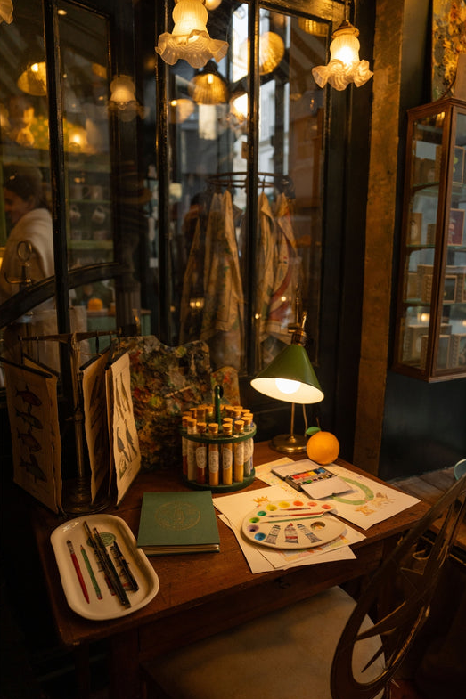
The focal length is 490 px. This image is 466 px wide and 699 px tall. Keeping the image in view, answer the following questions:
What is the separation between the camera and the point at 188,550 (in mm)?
1215

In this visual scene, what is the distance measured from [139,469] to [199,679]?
2.03 ft

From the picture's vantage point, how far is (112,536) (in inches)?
49.6

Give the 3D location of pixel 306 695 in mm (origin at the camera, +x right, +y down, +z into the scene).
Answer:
(169, 803, 1138)

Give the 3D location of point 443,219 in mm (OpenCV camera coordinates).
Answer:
(866, -536, 2012)

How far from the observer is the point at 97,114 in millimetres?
2860

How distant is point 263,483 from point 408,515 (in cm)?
45

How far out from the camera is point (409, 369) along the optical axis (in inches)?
82.2

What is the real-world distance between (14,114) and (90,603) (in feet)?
9.68

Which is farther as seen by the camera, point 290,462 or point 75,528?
point 290,462

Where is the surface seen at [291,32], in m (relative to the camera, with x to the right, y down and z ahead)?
(0.24, -1.31, 2.02)

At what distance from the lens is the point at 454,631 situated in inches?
69.9

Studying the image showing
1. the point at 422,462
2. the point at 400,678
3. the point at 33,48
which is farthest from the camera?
the point at 422,462

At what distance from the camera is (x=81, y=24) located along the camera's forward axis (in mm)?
1855

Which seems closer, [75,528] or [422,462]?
[75,528]

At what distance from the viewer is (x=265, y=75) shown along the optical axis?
2.09 m

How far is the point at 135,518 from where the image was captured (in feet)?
4.42

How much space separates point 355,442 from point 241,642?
1188 mm

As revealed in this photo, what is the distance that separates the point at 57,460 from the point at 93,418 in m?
0.14

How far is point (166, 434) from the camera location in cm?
164

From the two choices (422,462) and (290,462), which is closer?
(290,462)

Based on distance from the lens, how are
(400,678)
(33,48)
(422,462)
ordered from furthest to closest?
(422,462) → (400,678) → (33,48)

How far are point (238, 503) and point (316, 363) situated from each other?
2.86 feet
